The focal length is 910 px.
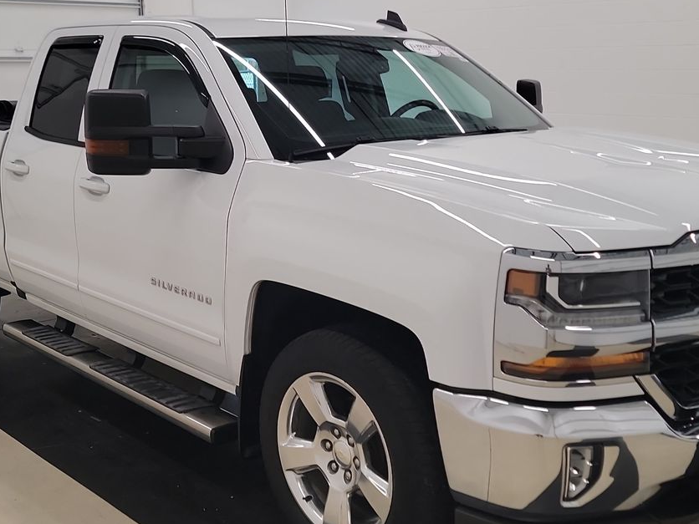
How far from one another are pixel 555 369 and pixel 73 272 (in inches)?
92.2

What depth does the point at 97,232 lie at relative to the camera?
365 cm

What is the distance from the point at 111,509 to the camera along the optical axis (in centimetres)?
340

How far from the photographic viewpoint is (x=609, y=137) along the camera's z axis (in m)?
3.49

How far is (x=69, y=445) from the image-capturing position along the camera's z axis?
3972 mm

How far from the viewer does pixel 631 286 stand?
7.54 feet

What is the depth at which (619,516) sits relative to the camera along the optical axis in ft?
7.71

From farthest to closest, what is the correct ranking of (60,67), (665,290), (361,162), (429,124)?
(60,67), (429,124), (361,162), (665,290)

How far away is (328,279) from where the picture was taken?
2.66 meters

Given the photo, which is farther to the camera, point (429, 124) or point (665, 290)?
point (429, 124)

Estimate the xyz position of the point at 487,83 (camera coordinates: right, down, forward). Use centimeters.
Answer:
(61, -79, 404)

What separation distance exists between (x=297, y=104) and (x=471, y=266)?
1189mm

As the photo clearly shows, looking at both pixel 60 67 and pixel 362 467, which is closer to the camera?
pixel 362 467

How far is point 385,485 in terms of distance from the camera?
8.77 feet

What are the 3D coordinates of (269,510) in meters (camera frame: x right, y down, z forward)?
(-0.30, 0.93, 3.40)

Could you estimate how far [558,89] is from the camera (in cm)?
918

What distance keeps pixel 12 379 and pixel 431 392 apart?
9.92ft

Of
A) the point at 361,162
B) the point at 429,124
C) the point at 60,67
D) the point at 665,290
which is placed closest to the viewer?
the point at 665,290

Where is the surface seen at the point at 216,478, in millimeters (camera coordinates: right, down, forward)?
(-537, 874, 3663)

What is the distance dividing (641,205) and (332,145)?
1075 millimetres

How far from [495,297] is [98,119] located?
4.69 feet

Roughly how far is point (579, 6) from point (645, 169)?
260 inches

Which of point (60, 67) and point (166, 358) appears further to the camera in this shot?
point (60, 67)
